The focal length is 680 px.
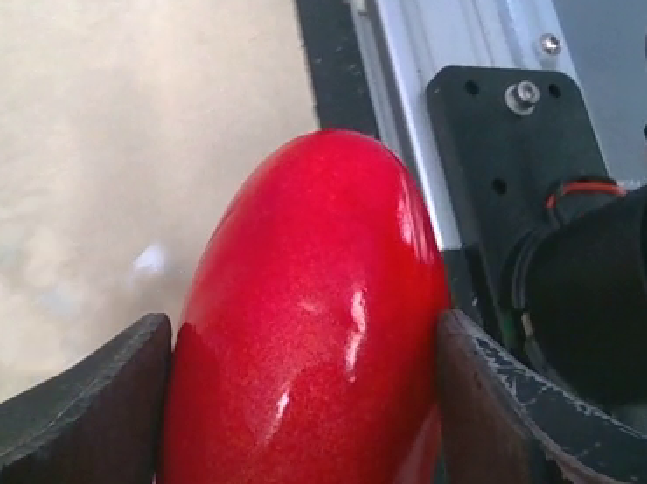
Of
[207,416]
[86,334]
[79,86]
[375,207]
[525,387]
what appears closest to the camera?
[525,387]

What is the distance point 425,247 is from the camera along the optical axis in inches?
5.89

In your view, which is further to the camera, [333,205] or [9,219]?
[9,219]

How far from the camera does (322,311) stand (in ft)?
0.413

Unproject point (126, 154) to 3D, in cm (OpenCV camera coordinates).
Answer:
(-5.9, -2.6, 20.6)

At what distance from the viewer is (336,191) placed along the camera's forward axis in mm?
142

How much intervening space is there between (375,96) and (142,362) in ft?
0.517

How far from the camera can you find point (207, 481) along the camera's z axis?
0.119 meters

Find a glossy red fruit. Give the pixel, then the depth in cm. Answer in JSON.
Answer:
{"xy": [298, 455], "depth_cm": 11.7}

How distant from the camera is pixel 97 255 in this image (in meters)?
0.193

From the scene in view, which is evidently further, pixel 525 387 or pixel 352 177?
pixel 352 177

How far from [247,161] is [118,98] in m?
0.044

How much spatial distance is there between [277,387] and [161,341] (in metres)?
0.026

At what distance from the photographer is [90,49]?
0.698ft

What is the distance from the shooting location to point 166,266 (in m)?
0.200

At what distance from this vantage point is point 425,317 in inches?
5.50

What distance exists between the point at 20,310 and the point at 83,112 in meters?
0.062

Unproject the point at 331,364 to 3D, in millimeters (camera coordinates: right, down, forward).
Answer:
(1, 22, 122)
